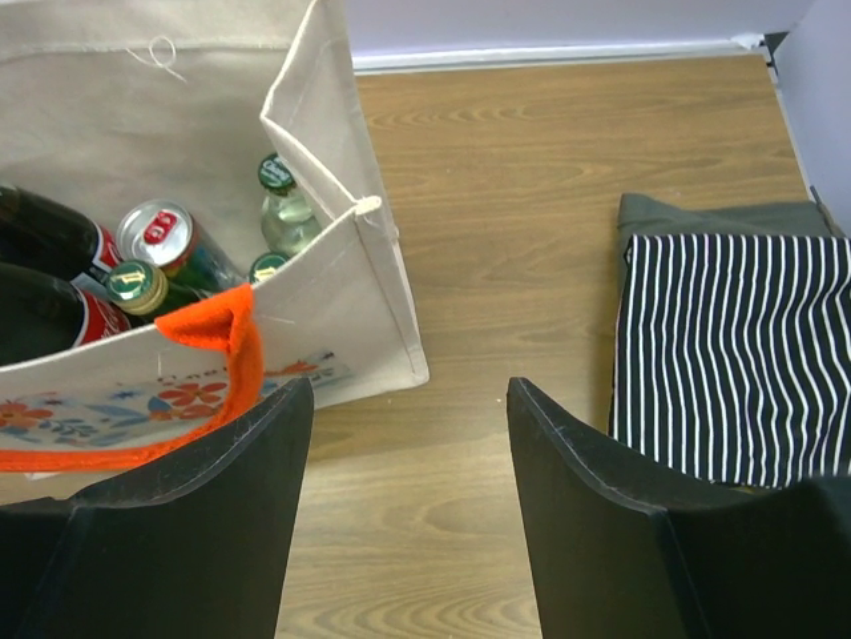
Estimate depth: the dark green cap seen at (275, 179). Use mm. A rough figure will do.
=> 313 mm.
State the lateral offset of the can seen at (157, 233) with respect to the gripper tips. Use mm. A rough figure will do.
=> Left: 173 mm.
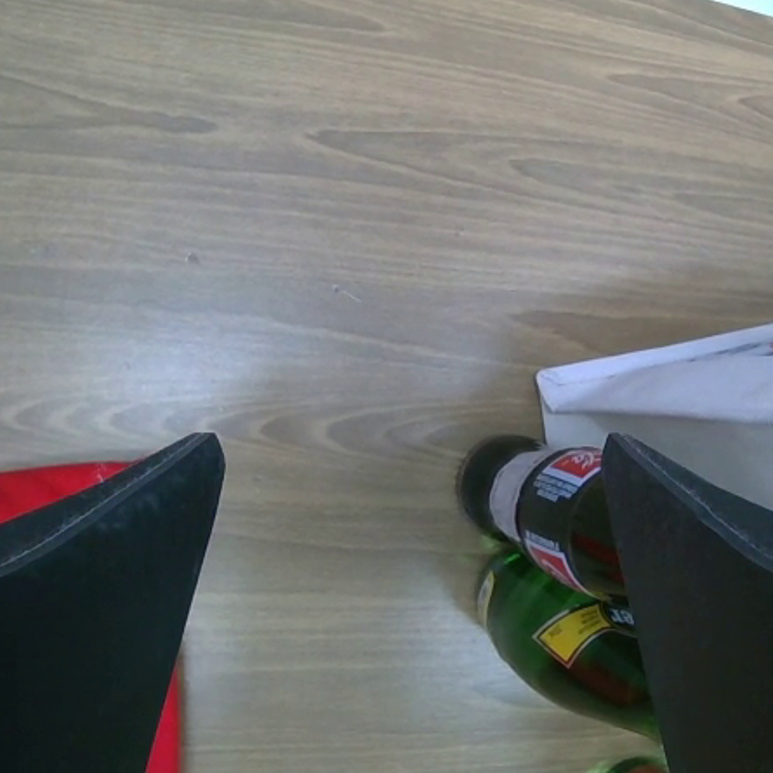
Estimate depth: the green bottle seen at (567, 641). Use mm. A rough figure will do.
=> 292 mm.
State the lateral offset of the green bottle seen at (567, 641) with respect to the gripper tips. Use mm. A rough figure will do.
=> Right: 62 mm.
